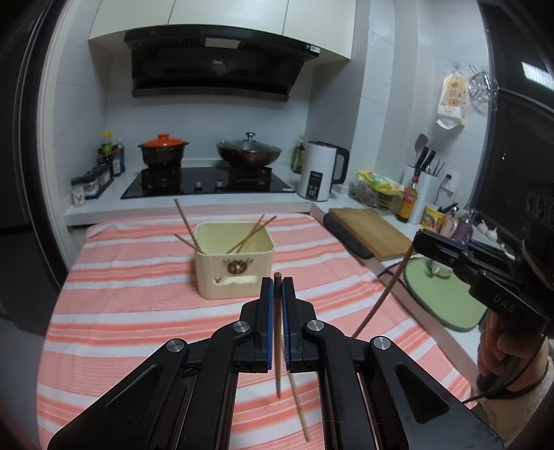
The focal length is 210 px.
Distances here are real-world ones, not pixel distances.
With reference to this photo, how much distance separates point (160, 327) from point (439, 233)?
1.105 m

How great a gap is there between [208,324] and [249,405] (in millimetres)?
182

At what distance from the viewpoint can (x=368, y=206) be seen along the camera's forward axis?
0.934m

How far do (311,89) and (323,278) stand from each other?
122.7 cm

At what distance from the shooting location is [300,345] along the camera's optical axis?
0.228ft

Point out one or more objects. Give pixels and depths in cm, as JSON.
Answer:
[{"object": "bin", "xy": [234, 264], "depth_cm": 40.4}]

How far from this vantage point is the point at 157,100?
906 millimetres

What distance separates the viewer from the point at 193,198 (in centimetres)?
75.8

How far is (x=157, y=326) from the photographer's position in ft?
1.133

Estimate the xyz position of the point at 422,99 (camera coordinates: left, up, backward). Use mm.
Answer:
(-727, 637, -717)

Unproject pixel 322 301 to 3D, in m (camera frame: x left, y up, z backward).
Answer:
(-0.112, -0.172, -0.477)

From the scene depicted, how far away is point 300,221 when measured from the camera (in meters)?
0.824

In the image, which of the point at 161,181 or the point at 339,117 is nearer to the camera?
the point at 161,181

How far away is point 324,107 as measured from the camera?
42.58 inches

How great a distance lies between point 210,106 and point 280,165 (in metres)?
0.600

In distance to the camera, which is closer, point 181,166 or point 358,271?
point 358,271

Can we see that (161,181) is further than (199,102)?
No

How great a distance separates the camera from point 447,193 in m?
0.768
